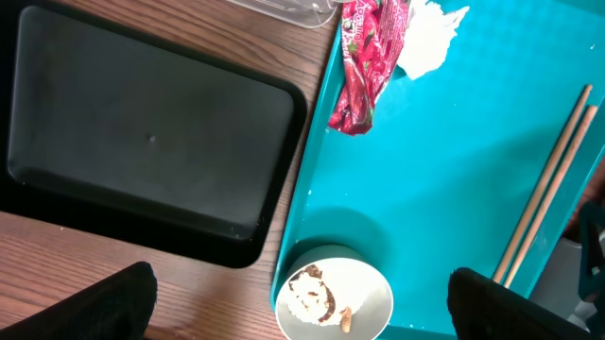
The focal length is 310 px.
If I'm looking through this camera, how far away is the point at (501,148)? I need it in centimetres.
I'd estimate 32.4 cm.
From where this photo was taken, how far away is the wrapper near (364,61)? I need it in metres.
About 0.264 m from the camera.
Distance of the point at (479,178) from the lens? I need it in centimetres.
Looks like 33.2 cm.
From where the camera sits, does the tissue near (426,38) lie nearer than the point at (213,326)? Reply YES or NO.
YES.
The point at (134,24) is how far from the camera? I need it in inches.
About 10.6 in.
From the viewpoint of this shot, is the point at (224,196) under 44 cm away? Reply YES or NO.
YES.
